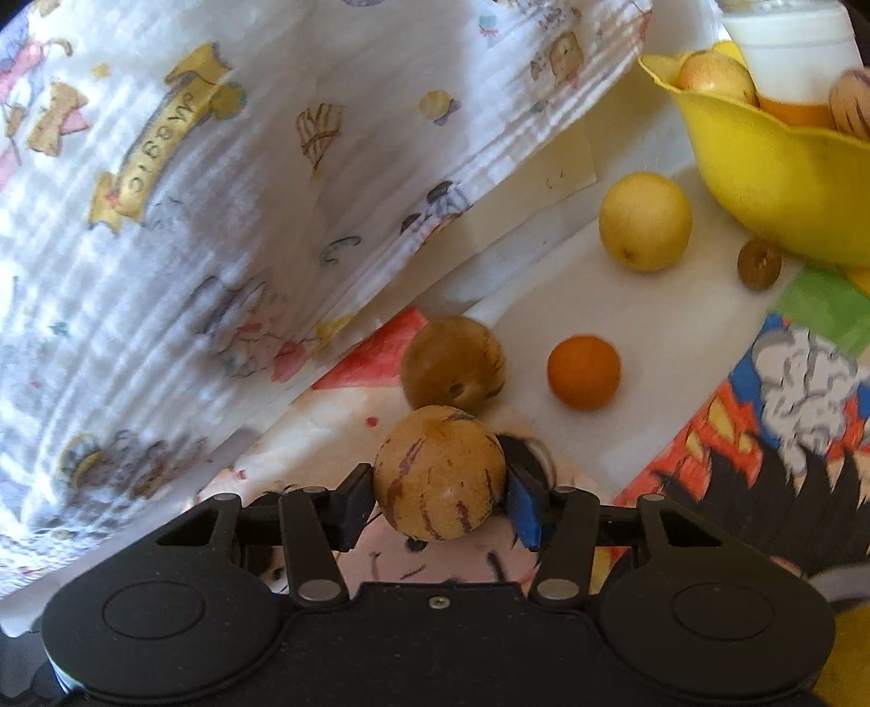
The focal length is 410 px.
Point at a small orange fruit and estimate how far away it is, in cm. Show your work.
Position in the image: (583, 371)
Edges: (584, 334), (584, 410)
Apparent size = 410 − 334 = 76 px
True size ≈ 3.2 cm
Depth = focal length × true size ÷ apparent size = 410 × 3.2 ÷ 76 = 17.3 cm
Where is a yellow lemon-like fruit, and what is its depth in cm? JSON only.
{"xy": [645, 219], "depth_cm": 17.7}
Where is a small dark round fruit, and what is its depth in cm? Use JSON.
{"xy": [758, 264], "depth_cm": 15.4}
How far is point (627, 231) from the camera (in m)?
0.185
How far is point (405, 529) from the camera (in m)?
0.125
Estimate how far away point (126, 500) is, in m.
0.160
